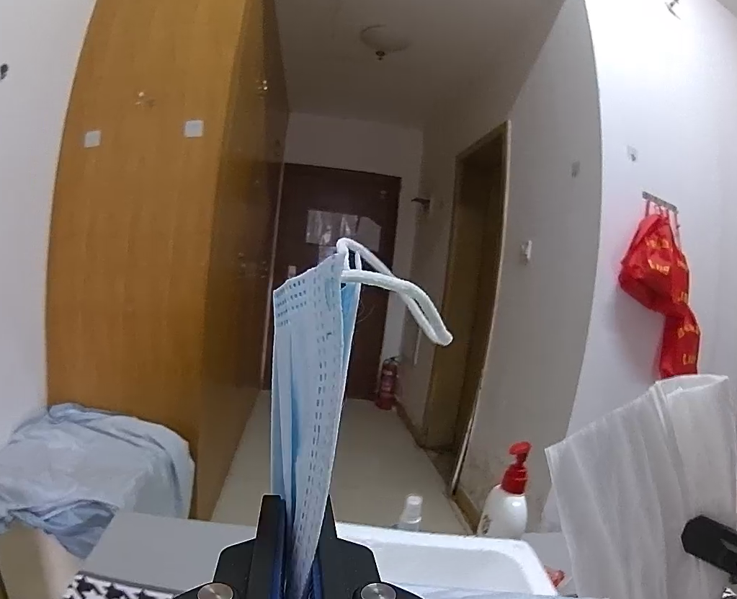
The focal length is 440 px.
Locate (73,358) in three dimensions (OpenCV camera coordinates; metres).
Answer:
(-1.000, 0.164, 1.264)

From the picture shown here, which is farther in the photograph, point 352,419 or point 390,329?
point 390,329

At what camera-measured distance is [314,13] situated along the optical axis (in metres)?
2.136

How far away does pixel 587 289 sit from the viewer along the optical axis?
1.444 meters

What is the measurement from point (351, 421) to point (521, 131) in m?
2.410

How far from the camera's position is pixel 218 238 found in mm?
1456

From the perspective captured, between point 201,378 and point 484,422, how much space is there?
1411 mm

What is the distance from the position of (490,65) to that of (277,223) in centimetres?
226.1

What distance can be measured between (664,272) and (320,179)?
310.5 cm

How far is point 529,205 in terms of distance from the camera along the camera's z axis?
6.378 feet

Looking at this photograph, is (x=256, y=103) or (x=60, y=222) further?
(x=256, y=103)

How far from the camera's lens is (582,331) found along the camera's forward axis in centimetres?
144.7

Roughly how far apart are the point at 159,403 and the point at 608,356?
61.67 inches

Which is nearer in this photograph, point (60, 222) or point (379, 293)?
point (60, 222)

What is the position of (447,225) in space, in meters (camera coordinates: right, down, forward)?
(0.564, -0.528, 3.089)

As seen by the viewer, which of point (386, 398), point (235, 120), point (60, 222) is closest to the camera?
point (60, 222)

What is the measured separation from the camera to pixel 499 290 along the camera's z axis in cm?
217.7

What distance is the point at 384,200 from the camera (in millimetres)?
3971

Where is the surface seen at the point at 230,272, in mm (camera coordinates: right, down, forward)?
(-556, -120, 1759)

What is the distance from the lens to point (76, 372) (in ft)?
4.160

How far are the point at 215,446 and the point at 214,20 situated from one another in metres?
1.671

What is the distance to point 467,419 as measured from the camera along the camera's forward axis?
244.6 cm

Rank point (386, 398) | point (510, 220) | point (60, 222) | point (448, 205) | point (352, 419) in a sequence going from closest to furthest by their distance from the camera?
point (60, 222) → point (510, 220) → point (448, 205) → point (352, 419) → point (386, 398)
